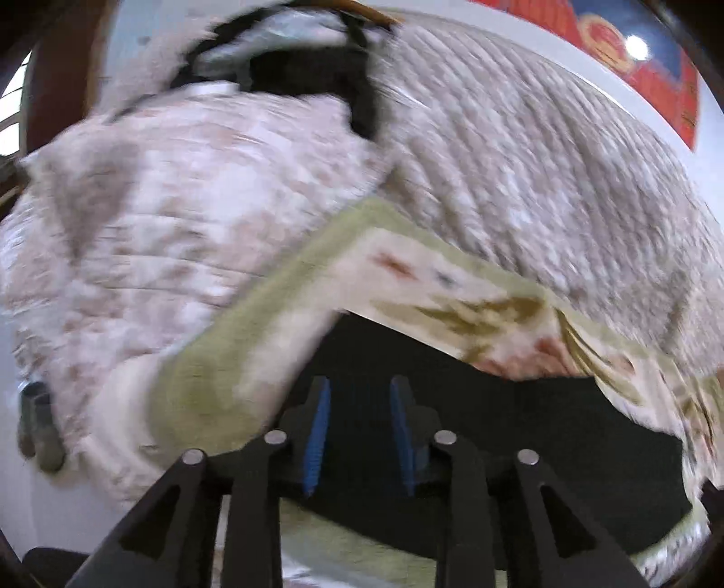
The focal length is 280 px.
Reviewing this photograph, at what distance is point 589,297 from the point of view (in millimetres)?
434

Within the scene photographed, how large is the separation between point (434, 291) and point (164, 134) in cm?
32.6

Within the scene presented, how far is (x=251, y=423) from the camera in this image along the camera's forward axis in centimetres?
15.6

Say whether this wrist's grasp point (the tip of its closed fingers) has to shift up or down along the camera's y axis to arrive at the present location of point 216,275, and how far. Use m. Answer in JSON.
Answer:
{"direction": "up", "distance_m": 0.063}

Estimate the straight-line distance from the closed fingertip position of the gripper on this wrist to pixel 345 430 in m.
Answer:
0.058

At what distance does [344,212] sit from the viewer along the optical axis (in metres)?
0.371

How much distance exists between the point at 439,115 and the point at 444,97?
0.043 metres

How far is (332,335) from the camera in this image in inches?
8.80

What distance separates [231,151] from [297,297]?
5.63 inches

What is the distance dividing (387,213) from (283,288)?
0.266 m

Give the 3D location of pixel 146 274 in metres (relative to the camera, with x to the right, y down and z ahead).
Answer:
(-0.165, -0.028, 0.169)

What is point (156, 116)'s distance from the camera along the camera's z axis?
0.145 metres

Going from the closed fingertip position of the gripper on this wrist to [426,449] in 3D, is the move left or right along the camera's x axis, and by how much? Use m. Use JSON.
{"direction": "right", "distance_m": 0.021}

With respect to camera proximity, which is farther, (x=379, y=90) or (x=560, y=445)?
(x=379, y=90)

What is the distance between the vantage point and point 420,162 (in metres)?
0.427

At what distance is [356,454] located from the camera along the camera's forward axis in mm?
157

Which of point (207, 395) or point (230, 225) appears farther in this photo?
point (230, 225)

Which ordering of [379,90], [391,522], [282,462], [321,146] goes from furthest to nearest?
[379,90] → [321,146] → [391,522] → [282,462]

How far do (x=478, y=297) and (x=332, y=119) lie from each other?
314mm

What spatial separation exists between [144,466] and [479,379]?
273 mm

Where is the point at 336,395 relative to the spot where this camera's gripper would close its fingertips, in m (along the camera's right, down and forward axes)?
(-0.015, 0.024, 0.055)

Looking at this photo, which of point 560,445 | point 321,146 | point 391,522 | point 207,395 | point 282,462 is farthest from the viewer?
point 321,146

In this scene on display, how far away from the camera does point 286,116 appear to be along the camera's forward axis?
0.246 metres

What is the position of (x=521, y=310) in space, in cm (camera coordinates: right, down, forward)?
(24.4, 0.0, 36.4)

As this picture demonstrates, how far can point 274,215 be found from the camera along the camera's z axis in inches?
9.53

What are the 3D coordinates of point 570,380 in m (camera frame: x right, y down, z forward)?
(0.239, 0.079, 0.237)

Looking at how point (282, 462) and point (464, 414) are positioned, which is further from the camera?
point (464, 414)
